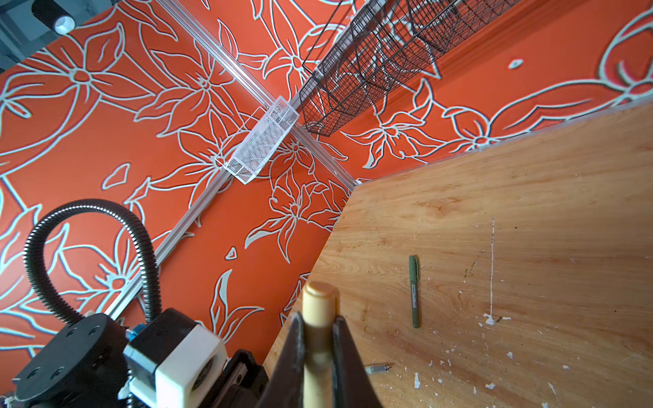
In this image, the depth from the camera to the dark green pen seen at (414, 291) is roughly 44 centimetres.
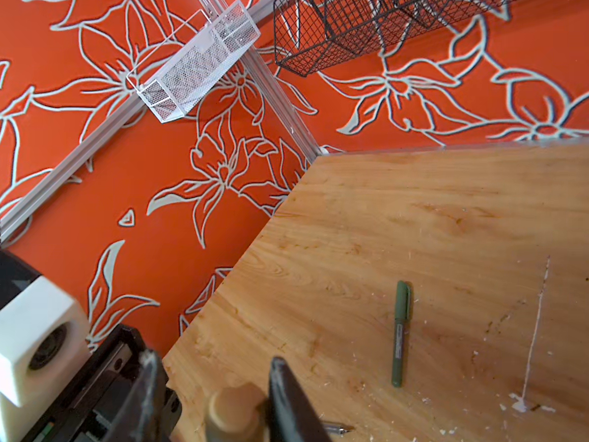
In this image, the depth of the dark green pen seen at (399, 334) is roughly 51 centimetres.
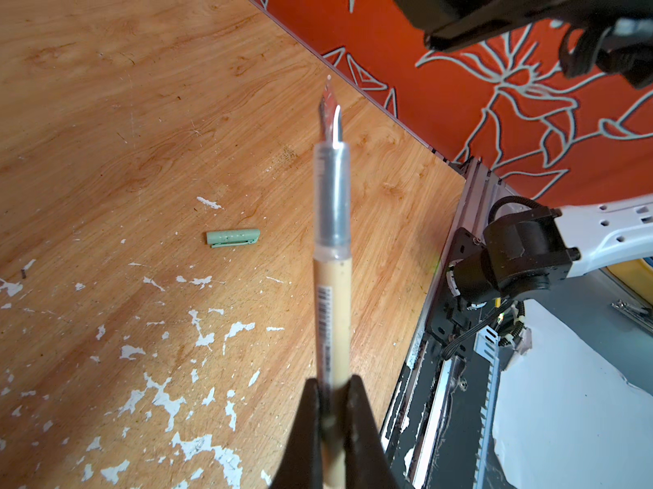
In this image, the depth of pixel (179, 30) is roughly 42 centimetres.
